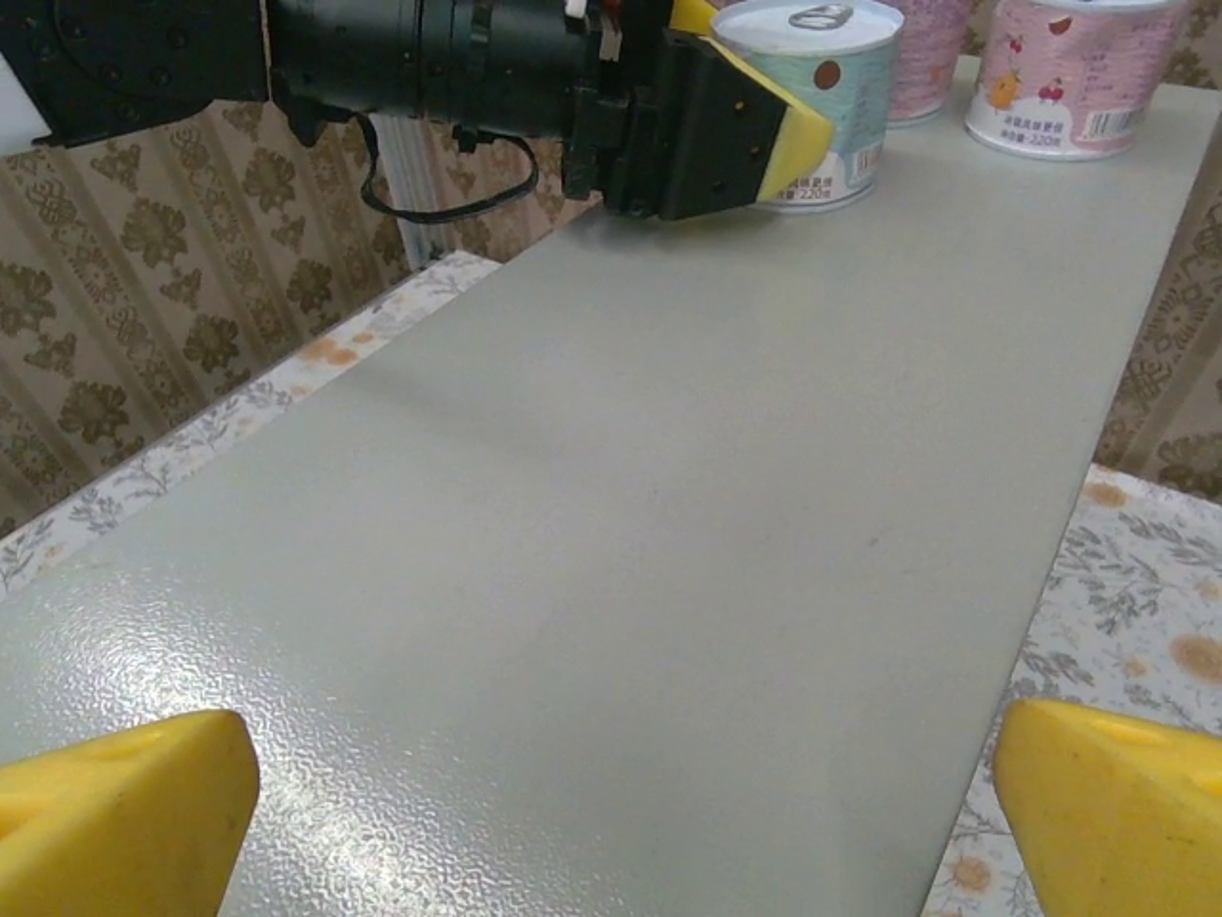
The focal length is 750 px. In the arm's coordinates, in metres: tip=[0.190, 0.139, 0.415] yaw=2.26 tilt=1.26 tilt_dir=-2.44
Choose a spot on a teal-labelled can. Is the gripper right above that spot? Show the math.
Teal-labelled can: at (833, 52)
Going straight down, the gripper lands at: (641, 886)
Gap right in the picture ≈ 0.081 m
Gap up in the picture ≈ 0.251 m
Picture right, in the arm's axes = (cos(yaw), sin(yaw)) = (cos(2.26), sin(2.26)) = (-0.636, 0.772)
Picture up, in the arm's axes = (-sin(yaw), cos(yaw)) = (-0.772, -0.636)
Move = gap right × picture right + gap up × picture up = 0.081 × (-0.636, 0.772) + 0.251 × (-0.772, -0.636) = (-0.245, -0.097) m
New position = tip + move = (0.190, 0.139) + (-0.245, -0.097) = (-0.055, 0.042) m
Distance to move = √((-0.245)² + (-0.097)²) = 0.264 m
Lined up (within 0.02 m)? 0.264 ≥ 0.02, so no
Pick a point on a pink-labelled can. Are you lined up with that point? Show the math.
Pink-labelled can: at (1072, 67)
Going straight down, the gripper lands at: (641, 886)
Gap right in the picture ≈ 0.189 m
Gap up in the picture ≈ 0.282 m
Picture right, in the arm's axes = (cos(yaw), sin(yaw)) = (cos(2.26), sin(2.26)) = (-0.636, 0.772)
Picture up, in the arm's axes = (-sin(yaw), cos(yaw)) = (-0.772, -0.636)
Move = gap right × picture right + gap up × picture up = 0.189 × (-0.636, 0.772) + 0.282 × (-0.772, -0.636) = (-0.338, -0.033) m
New position = tip + move = (0.190, 0.139) + (-0.338, -0.033) = (-0.148, 0.106) m
Distance to move = √((-0.338)² + (-0.033)²) = 0.340 m
Lined up (within 0.02 m)? 0.340 ≥ 0.02, so no
